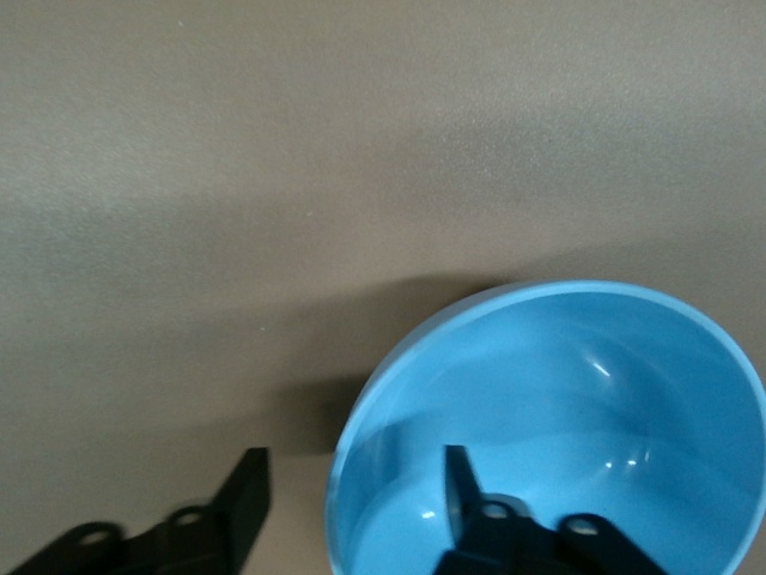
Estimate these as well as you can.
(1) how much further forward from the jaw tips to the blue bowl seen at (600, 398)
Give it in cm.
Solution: 0.9 centimeters
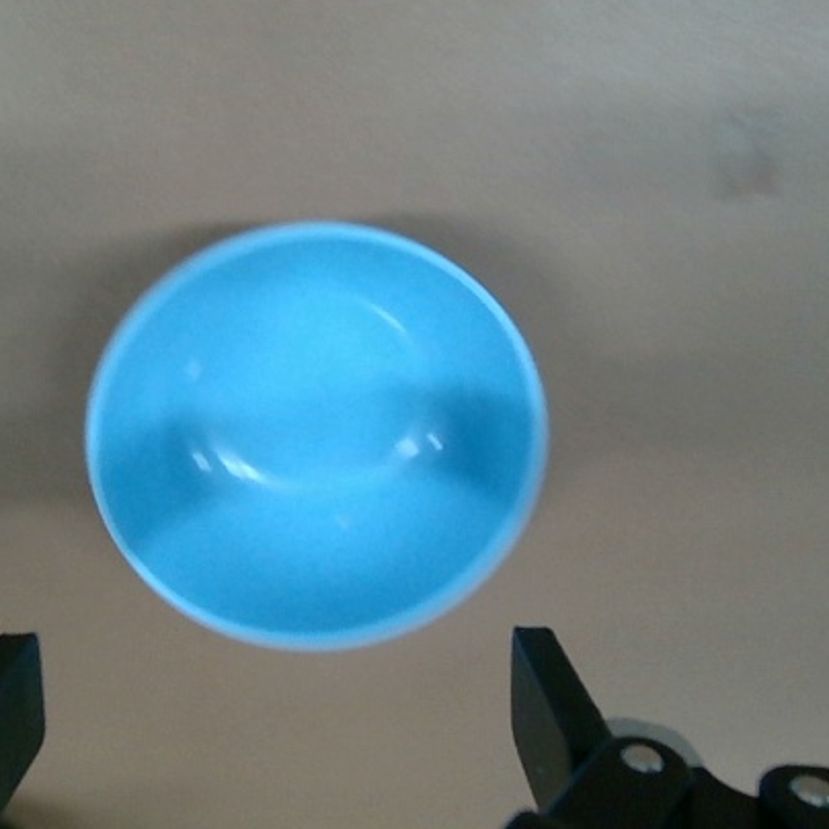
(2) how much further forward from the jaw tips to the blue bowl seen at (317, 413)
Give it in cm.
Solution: 11.7 centimeters
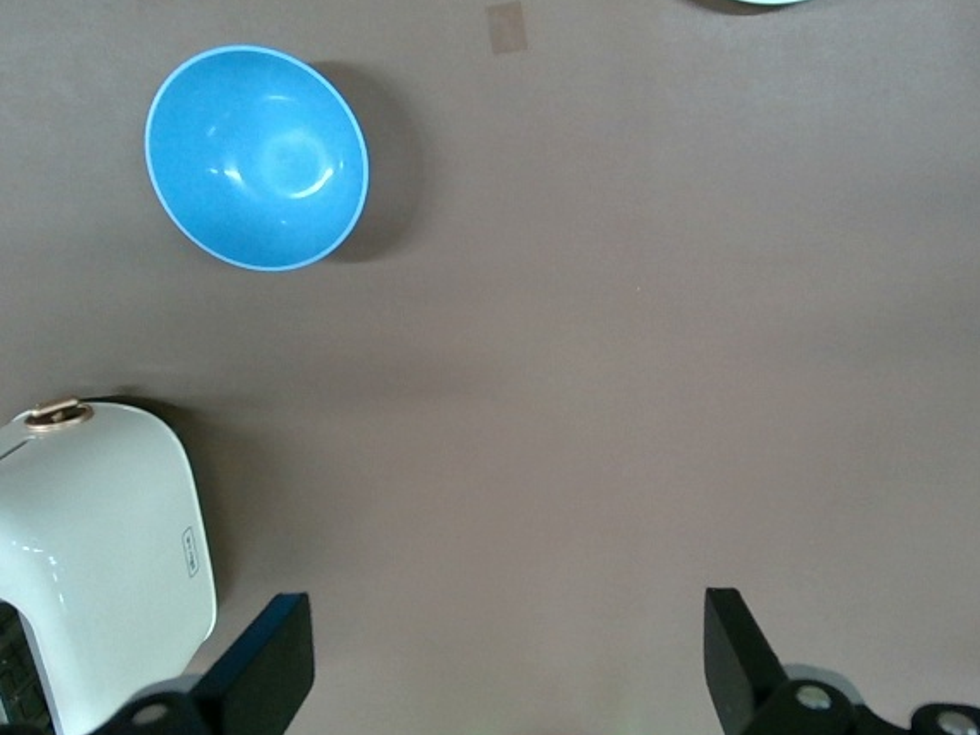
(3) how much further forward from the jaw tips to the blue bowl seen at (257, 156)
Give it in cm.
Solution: 29.8 centimeters
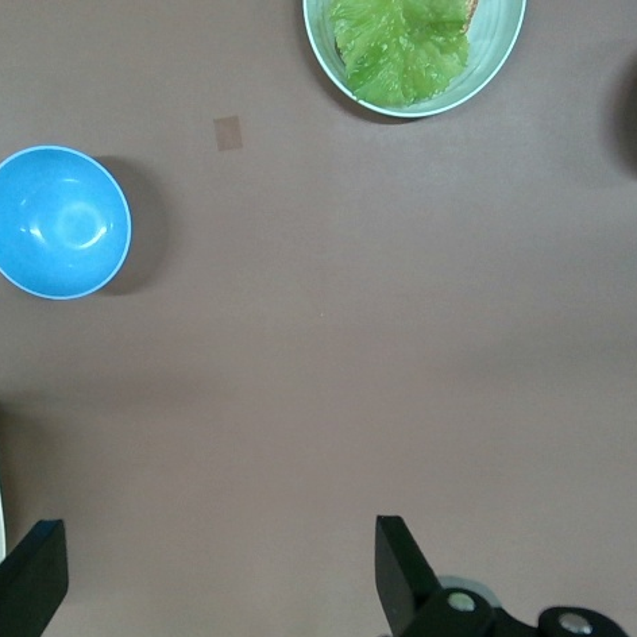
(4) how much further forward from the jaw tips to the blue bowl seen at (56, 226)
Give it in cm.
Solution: 35.3 centimeters
